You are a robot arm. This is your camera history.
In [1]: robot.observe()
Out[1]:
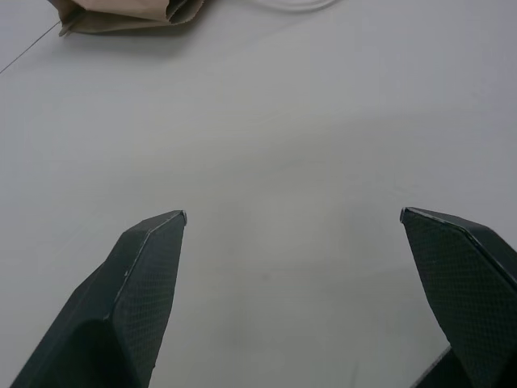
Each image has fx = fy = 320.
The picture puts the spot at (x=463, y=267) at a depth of 0.070 m.
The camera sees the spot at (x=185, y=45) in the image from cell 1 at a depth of 0.230 m.
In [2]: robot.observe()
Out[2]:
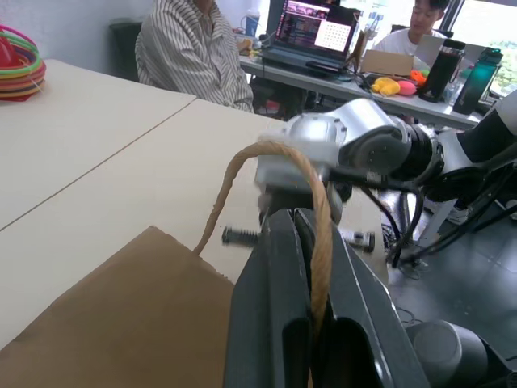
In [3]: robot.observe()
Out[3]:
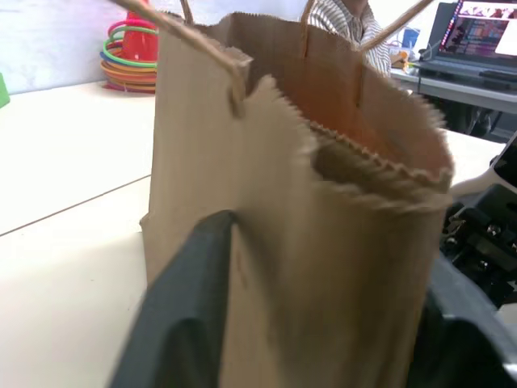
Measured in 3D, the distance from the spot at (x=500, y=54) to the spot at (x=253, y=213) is 1.370 m.
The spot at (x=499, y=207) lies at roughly 0.175 m from the camera.
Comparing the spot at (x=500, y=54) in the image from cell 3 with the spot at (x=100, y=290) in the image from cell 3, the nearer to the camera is the spot at (x=100, y=290) in the image from cell 3.
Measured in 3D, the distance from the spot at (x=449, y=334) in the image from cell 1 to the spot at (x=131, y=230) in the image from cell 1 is 0.081 m.
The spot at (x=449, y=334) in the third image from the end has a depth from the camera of 0.077 m.
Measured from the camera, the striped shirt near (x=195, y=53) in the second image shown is 1.033 m away.
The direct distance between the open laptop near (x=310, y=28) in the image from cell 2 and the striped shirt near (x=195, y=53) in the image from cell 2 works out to 0.563 m.
